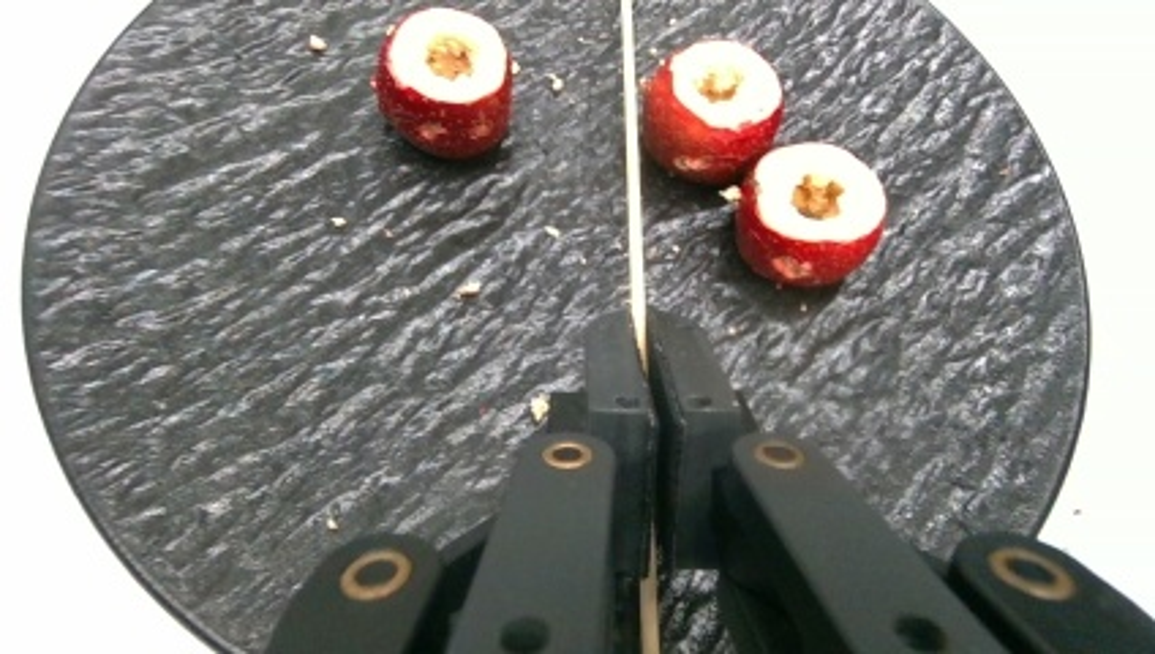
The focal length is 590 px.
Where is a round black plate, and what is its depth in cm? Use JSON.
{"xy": [287, 393], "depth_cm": 10.5}
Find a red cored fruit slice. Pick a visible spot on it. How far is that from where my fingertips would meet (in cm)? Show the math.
Where the fingertips would meet: pixel (628, 366), depth ≈ 11.4 cm
Red cored fruit slice: pixel (442, 83), depth ≈ 12.1 cm
Ahead = object depth - fingertip depth = 12.1 - 11.4 = 0.7 cm
Right of the fingertips ≈ -3.7 cm
Down from the fingertips ≈ -5.8 cm
Total distance = sqrt(ahead^2 + right^2 + down^2) = sqrt(0.7^2 + (-3.7)^2 + (-5.8)^2) = 6.9 cm
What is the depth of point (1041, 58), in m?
0.18
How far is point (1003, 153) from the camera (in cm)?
13.5
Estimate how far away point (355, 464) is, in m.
0.10
